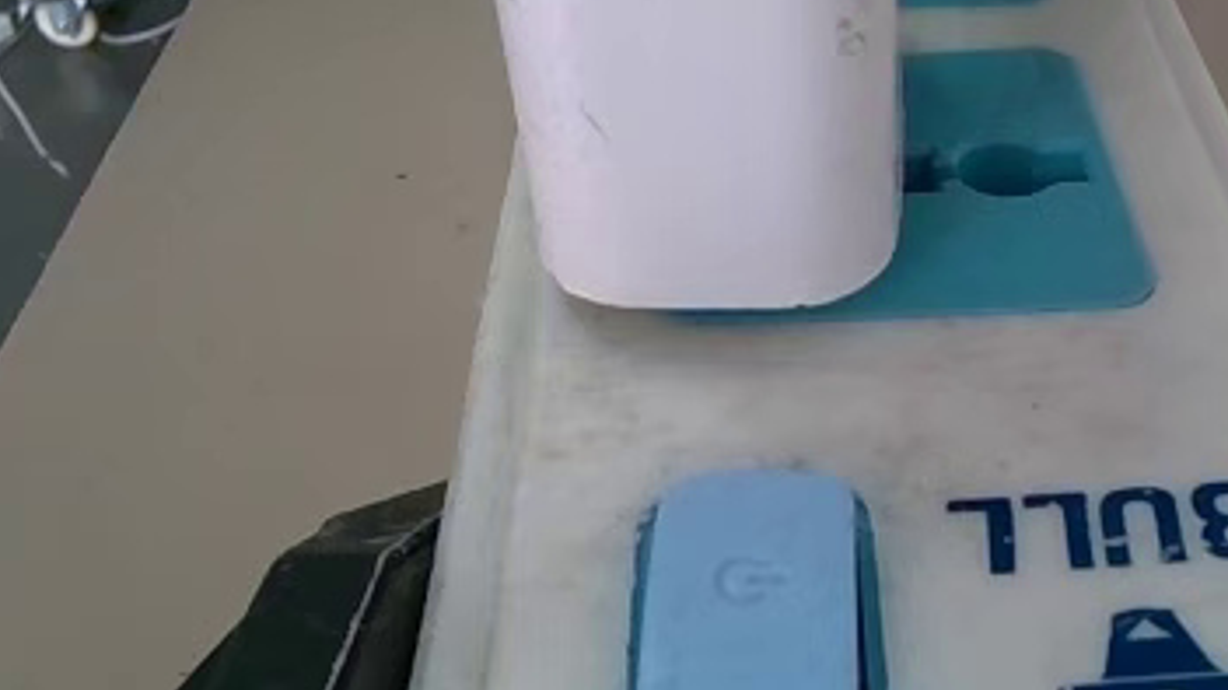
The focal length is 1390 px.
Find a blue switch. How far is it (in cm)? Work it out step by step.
Location: (750, 604)
Edge pixels: (638, 630), (862, 630)
Span in the image = 862 - 638 = 224 px
True span ~ 1.1 cm
Depth = focal length * true span / span in the image = 1390 * 1.1 / 224 = 6.8 cm
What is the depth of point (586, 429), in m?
0.081
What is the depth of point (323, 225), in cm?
15.9
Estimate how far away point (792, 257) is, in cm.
8.1
